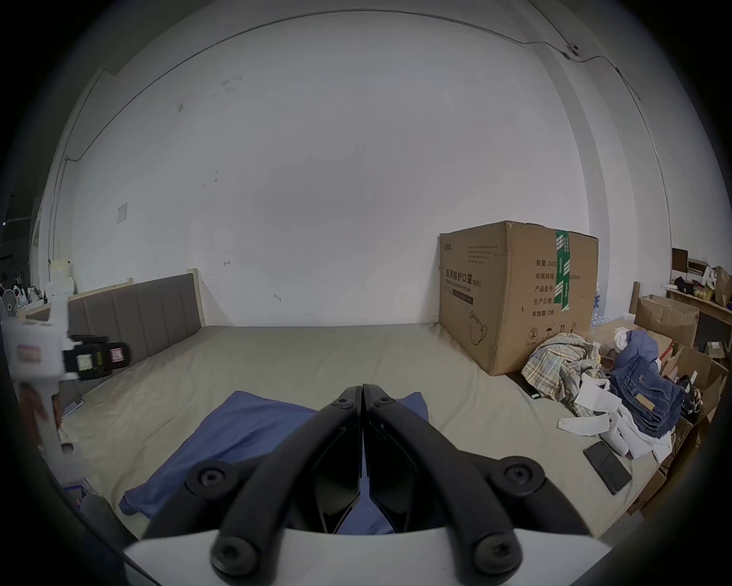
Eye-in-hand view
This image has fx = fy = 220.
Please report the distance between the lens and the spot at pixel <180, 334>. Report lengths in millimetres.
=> Roughly 933 mm.
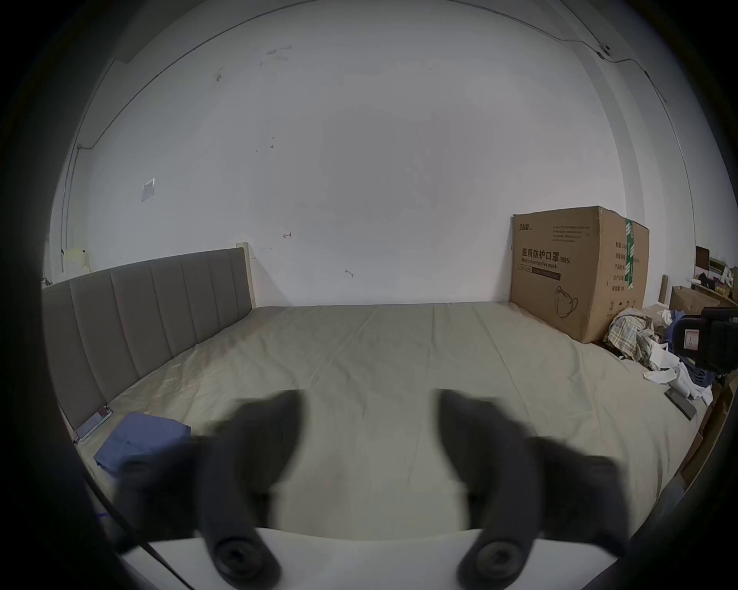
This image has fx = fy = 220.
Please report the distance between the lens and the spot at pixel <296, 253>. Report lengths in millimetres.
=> Roughly 1119 mm.
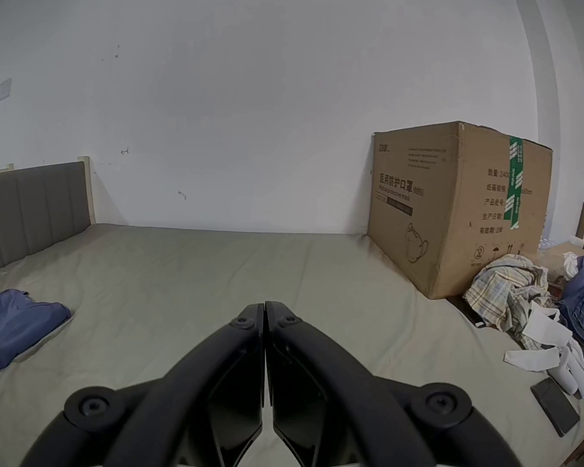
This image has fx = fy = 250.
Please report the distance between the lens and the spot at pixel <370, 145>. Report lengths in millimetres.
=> Roughly 1067 mm.
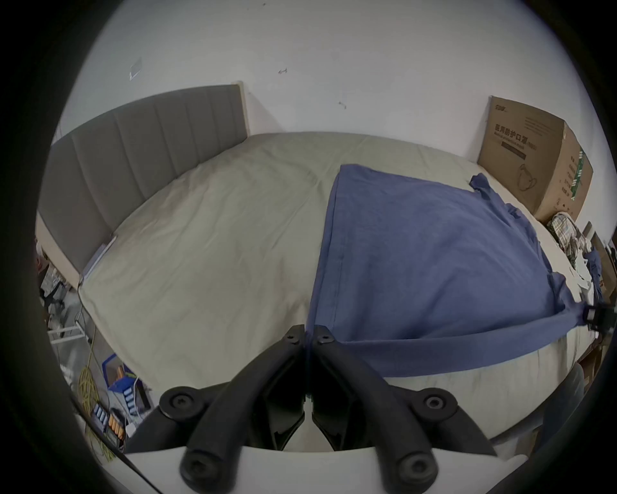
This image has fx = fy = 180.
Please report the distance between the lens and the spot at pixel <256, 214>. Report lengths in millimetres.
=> Roughly 313 mm.
